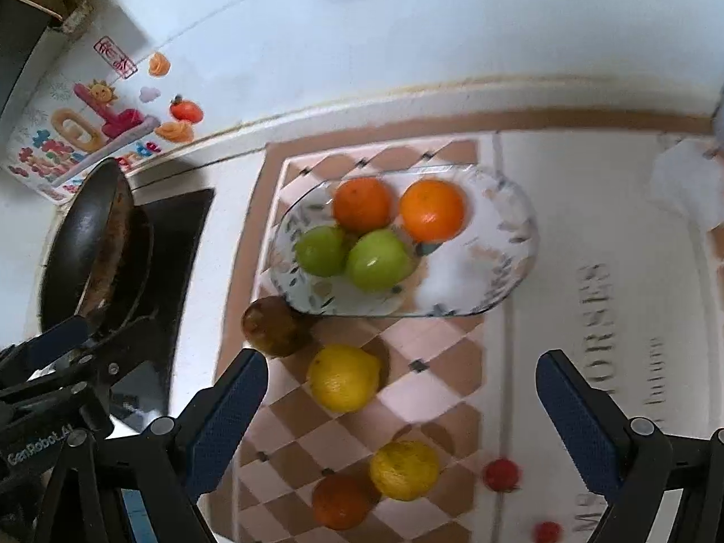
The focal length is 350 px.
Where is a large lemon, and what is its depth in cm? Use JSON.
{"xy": [344, 378], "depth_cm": 27.3}
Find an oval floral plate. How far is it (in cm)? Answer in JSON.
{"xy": [482, 267], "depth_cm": 32.6}
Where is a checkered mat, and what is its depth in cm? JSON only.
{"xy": [437, 397], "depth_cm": 30.0}
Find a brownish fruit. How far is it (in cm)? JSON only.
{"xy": [274, 326], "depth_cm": 31.3}
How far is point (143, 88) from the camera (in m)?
0.362
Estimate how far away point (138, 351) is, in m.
0.120
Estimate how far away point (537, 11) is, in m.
0.270
